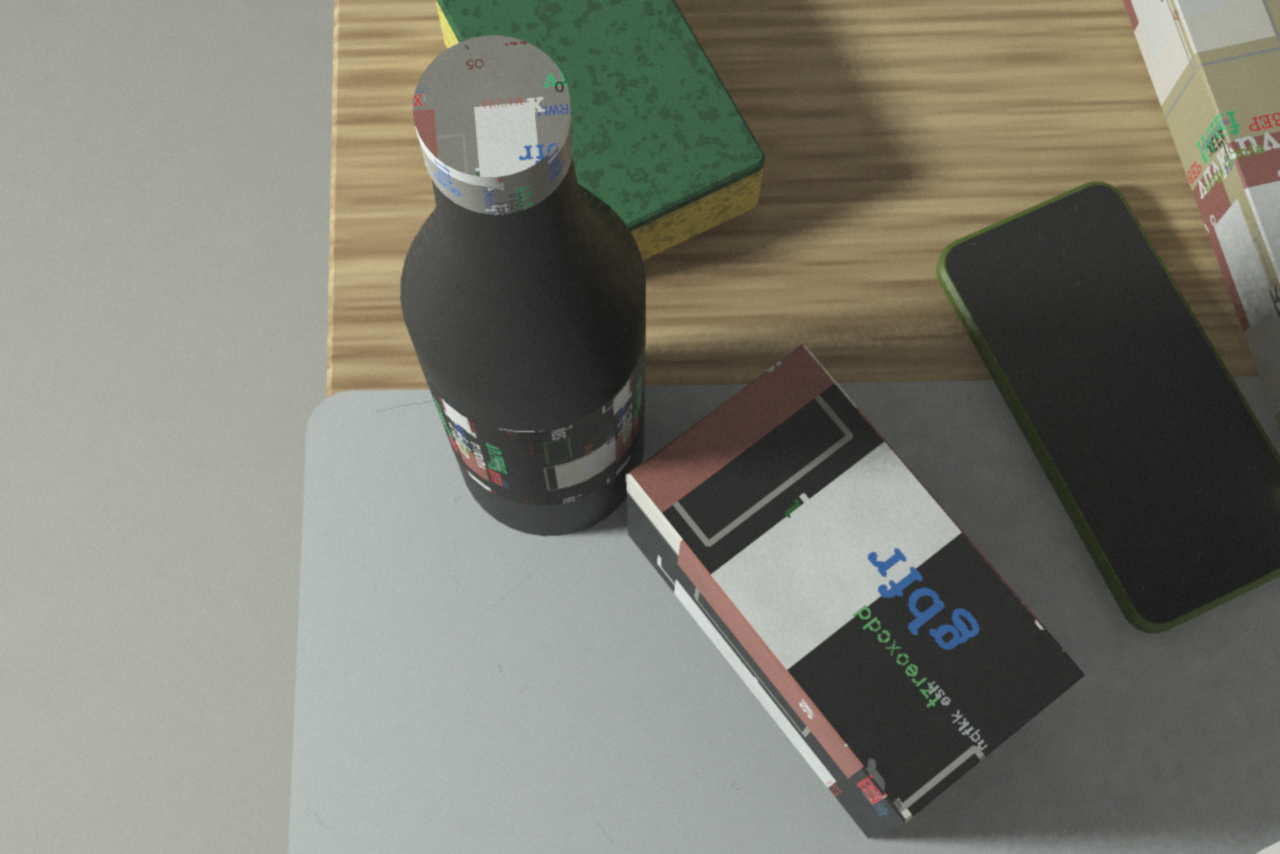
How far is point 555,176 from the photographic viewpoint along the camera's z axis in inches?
12.89

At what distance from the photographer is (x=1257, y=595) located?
526 millimetres

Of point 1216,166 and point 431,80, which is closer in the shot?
point 431,80

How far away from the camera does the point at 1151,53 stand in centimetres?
57.3

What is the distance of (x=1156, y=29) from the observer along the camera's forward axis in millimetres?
565

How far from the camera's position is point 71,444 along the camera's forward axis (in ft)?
4.748

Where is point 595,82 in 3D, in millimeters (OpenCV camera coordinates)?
(-14, -111, 539)

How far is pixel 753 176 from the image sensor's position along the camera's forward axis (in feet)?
1.764

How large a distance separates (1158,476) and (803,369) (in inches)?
5.34

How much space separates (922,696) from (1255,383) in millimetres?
184

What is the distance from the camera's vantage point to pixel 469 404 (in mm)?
410

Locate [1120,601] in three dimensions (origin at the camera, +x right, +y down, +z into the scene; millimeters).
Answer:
(149, 54, 520)

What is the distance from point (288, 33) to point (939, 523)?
1245 millimetres

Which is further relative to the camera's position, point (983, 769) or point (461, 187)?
point (983, 769)

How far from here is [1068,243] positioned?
55.2 cm

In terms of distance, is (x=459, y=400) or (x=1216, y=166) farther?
(x=1216, y=166)

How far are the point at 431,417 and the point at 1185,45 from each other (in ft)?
0.898
